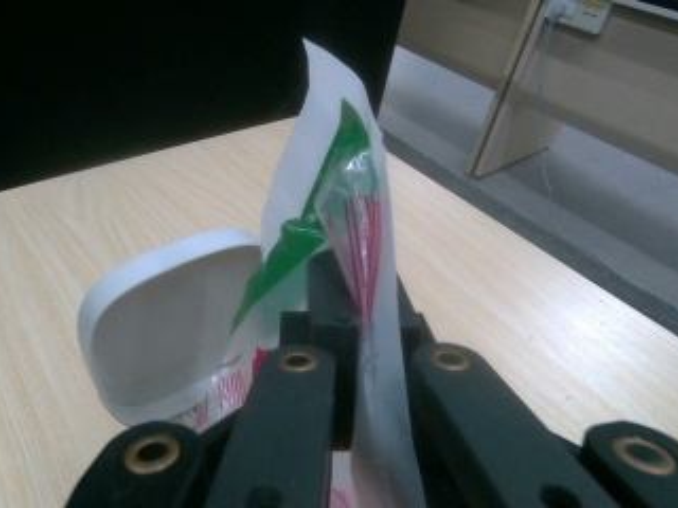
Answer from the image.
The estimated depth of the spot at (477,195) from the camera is 180.5 centimetres.
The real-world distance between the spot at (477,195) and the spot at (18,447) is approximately 174.0 centimetres.
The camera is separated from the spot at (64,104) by 66.7 centimetres.
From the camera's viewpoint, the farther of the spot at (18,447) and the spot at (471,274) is the spot at (471,274).
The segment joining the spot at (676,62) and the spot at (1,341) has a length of 163.1 centimetres.
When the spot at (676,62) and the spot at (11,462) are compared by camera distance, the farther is the spot at (676,62).
